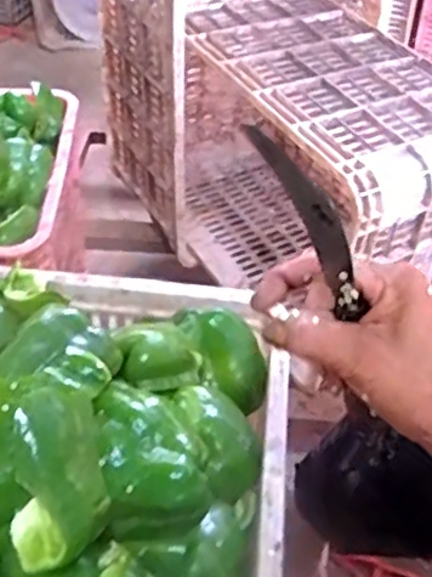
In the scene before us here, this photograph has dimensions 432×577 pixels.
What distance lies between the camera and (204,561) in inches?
20.08

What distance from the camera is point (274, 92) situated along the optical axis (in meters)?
0.868

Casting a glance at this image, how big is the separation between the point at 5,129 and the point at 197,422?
1.546ft

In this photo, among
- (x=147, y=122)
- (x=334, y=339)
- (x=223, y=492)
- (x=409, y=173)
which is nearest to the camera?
(x=334, y=339)

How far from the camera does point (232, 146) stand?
1286 millimetres

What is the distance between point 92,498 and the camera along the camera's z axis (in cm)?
47.2

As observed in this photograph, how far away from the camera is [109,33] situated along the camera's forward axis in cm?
108.9

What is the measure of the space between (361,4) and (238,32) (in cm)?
19.6

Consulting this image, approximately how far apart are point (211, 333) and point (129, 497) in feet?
0.661

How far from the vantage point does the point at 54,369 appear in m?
0.537

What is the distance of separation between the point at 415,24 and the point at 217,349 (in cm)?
110.2

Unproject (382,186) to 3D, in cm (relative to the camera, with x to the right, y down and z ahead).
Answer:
(18.2, -11.1, 77.9)

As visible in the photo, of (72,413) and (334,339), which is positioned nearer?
(334,339)

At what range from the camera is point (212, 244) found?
3.766ft

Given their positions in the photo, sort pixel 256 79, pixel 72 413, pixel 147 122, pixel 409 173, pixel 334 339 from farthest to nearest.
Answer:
pixel 147 122
pixel 256 79
pixel 409 173
pixel 72 413
pixel 334 339

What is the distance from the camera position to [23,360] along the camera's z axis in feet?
1.770

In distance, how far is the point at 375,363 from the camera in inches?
15.64

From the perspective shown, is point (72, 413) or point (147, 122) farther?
point (147, 122)

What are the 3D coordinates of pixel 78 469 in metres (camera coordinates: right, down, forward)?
(-0.086, 0.111, 0.472)

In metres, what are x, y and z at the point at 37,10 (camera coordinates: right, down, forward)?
(-0.467, -0.722, 1.814)

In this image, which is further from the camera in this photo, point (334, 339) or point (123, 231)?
point (123, 231)

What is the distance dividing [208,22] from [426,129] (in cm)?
35.9

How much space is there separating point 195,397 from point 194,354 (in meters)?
0.054
